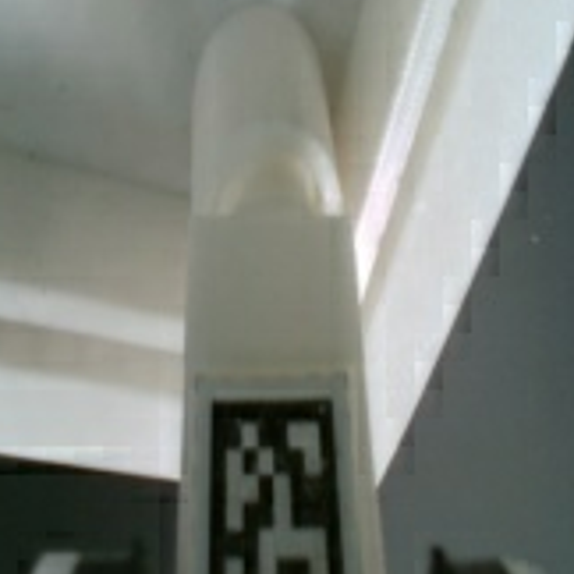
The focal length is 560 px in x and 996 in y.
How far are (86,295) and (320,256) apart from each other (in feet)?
0.188

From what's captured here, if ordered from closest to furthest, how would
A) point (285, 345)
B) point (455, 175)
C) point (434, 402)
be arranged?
point (285, 345) < point (455, 175) < point (434, 402)

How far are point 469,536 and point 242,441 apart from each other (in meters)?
0.180

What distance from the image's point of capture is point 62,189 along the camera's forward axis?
0.452 ft

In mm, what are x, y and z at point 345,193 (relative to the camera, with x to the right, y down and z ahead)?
(14, -13, 134)

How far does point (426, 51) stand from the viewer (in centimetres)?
10.8

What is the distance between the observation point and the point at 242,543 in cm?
8.6

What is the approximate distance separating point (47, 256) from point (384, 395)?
8.6 cm

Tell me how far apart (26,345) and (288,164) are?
69 millimetres

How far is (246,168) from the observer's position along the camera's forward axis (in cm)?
11.5

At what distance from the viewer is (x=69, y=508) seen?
0.680 ft

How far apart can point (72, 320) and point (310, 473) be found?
0.067 m

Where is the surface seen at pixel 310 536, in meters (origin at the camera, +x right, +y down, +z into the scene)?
(0.004, 0.022, 0.087)

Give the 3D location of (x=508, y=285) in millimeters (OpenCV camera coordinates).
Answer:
(69, 0, 181)

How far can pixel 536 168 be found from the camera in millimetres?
163

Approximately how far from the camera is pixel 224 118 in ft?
0.390

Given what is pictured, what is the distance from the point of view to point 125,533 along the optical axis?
0.218 m

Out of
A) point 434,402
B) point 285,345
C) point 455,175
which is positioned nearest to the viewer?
point 285,345

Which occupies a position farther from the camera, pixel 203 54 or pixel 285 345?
pixel 203 54

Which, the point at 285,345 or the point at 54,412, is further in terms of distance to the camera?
the point at 54,412

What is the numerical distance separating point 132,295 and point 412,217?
6.5 cm

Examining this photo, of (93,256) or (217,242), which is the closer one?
(217,242)

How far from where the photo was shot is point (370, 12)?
0.128 meters
